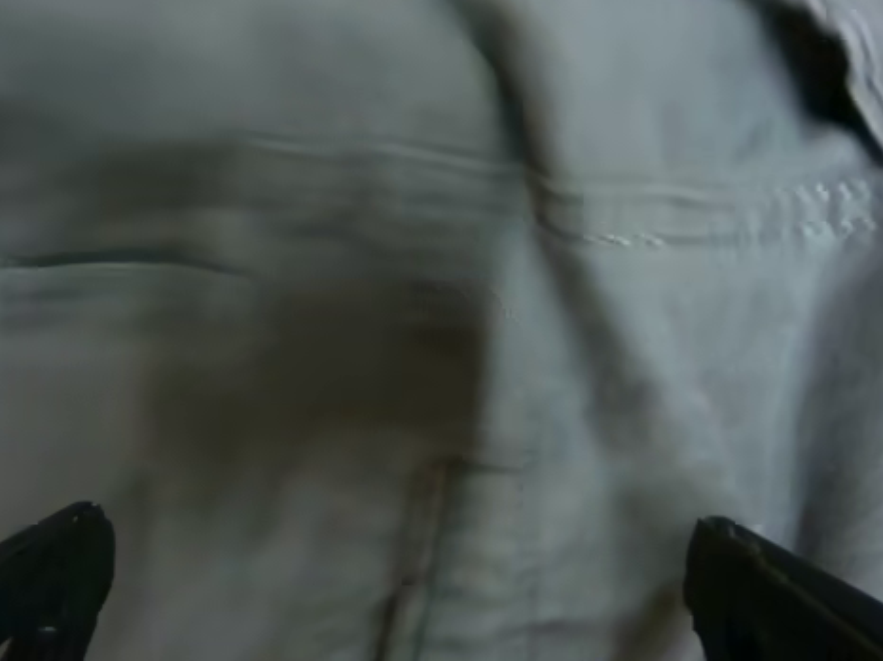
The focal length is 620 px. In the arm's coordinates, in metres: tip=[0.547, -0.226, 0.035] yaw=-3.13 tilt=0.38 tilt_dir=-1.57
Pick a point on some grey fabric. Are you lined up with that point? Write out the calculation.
Grey fabric: at (307, 332)
Spot straight below the gripper: (398, 464)
Offset right in the image ≈ -0.020 m
Offset up in the image ≈ 0.029 m
Image right, in the arm's axes = (cos(yaw), sin(yaw)) = (cos(-3.13), sin(-3.13)) = (-1.000, -0.012)
Image up, in the arm's axes = (-sin(yaw), cos(yaw)) = (0.012, -1.000)
Move = offset right · image right + offset up · image up = -0.020 · (-1.000, -0.012) + 0.029 · (0.012, -1.000) = (0.020, -0.029) m
New position = tip + move = (0.547, -0.226) + (0.020, -0.029) = (0.567, -0.255) m
Distance to move = √(0.020² + (-0.029)²) = 0.035 m
Lined up (within 0.02 m)? 0.035 ≥ 0.02, so no
